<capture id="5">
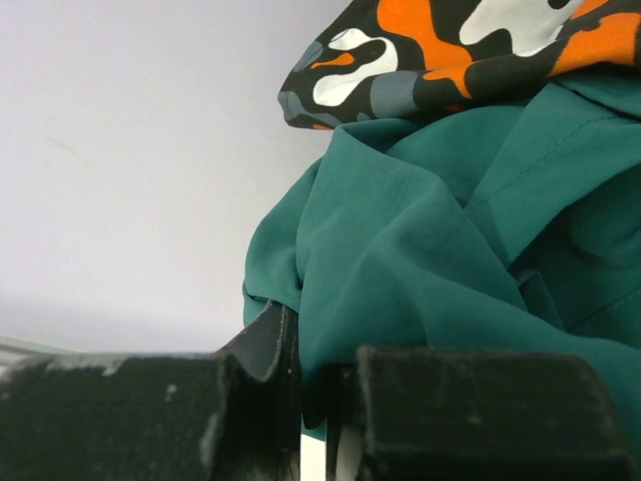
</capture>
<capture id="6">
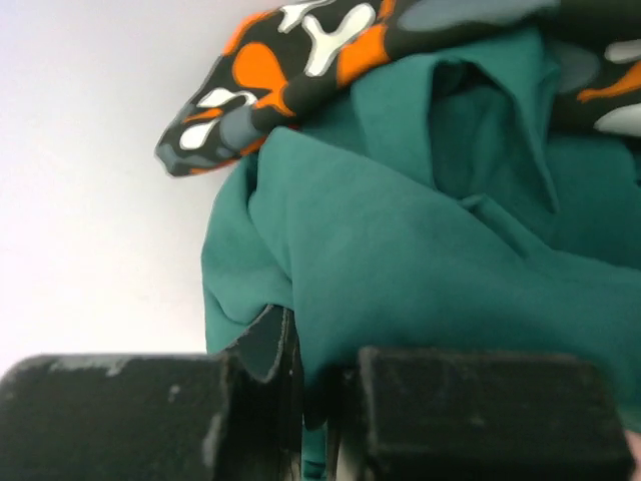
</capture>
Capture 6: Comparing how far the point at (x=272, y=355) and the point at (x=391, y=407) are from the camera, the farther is the point at (x=272, y=355).
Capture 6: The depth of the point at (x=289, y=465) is 8 cm.
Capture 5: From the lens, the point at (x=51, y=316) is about 57 cm away.
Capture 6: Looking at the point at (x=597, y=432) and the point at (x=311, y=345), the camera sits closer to the point at (x=597, y=432).
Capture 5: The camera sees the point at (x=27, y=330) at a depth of 58 cm.
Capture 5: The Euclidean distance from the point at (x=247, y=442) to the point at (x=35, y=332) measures 70 cm.
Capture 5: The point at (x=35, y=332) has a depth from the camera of 59 cm.
